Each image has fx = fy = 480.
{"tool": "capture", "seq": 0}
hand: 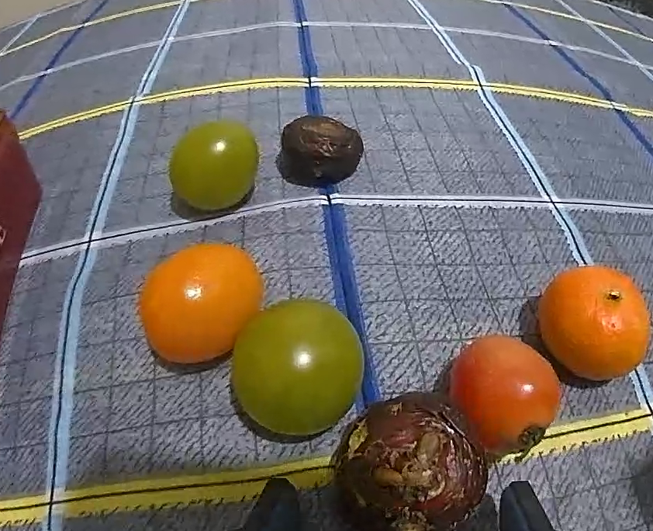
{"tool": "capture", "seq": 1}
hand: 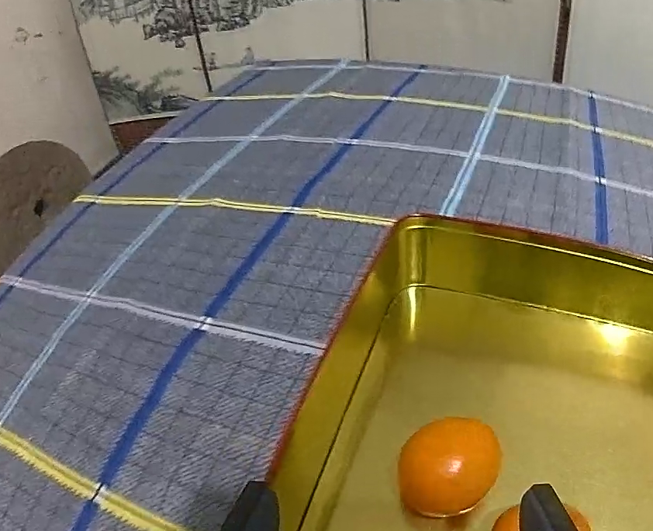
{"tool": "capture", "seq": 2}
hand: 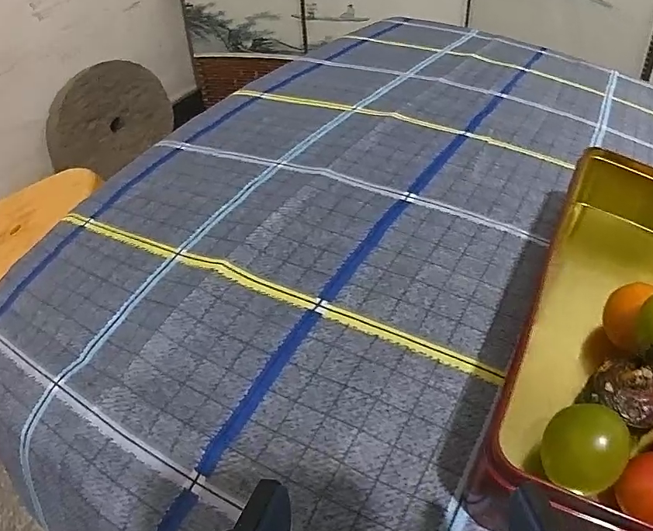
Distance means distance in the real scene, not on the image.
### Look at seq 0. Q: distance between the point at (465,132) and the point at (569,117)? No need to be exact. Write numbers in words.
Nine centimetres

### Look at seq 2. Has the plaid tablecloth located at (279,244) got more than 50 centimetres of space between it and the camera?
No

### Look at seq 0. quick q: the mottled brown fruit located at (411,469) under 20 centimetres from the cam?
Yes

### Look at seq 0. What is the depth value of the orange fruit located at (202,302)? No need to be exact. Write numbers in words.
Thirteen centimetres

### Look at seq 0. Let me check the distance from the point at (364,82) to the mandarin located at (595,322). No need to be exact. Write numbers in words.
Twenty centimetres

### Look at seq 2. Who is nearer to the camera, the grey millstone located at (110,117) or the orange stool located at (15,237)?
The orange stool

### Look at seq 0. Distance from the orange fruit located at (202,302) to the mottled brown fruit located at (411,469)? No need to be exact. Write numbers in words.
Seven centimetres

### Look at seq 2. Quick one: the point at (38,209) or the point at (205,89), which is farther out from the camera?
The point at (205,89)

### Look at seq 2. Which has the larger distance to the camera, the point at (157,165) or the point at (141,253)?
The point at (157,165)

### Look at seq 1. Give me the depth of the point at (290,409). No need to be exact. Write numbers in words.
Twenty-one centimetres

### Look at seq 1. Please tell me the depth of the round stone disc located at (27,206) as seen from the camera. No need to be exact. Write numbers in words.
One hundred thirty centimetres

